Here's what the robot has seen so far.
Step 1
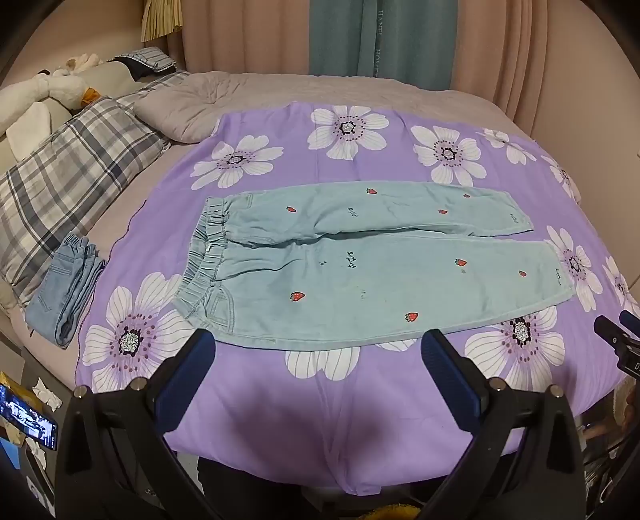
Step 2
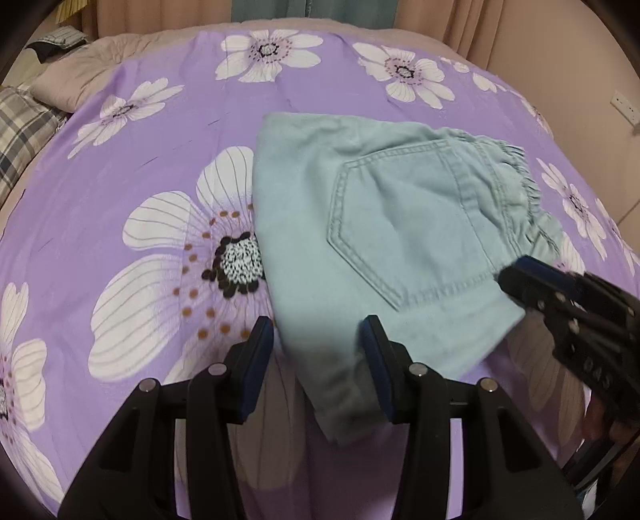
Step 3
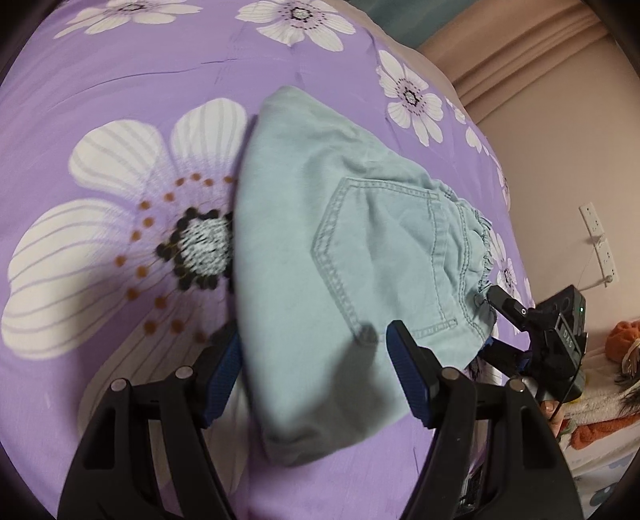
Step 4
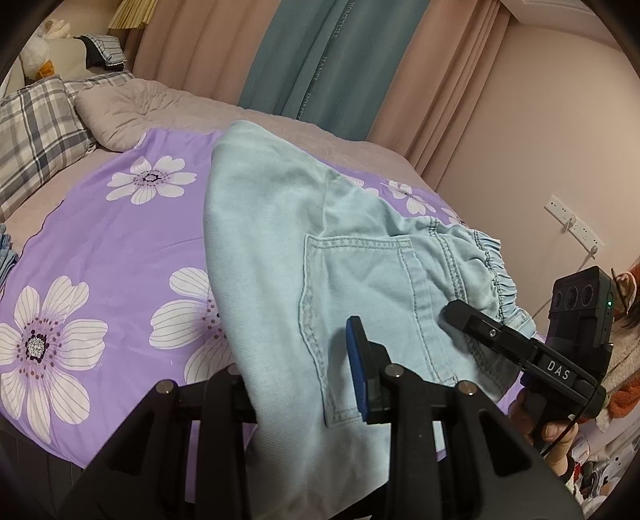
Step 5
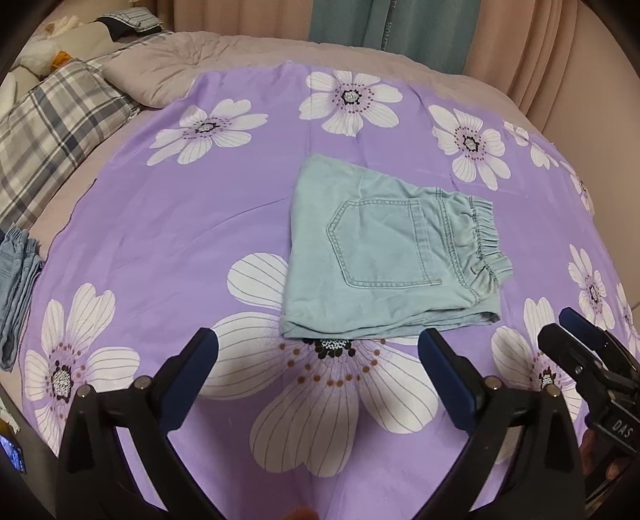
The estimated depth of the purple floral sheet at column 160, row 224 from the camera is 25.6 cm.
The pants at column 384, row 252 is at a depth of 23.6 cm.
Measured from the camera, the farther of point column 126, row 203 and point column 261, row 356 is point column 126, row 203.
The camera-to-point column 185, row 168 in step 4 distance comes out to 57.0 cm.
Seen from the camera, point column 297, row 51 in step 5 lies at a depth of 66.4 cm.
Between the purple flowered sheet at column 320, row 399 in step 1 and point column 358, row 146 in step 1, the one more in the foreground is the purple flowered sheet at column 320, row 399 in step 1.
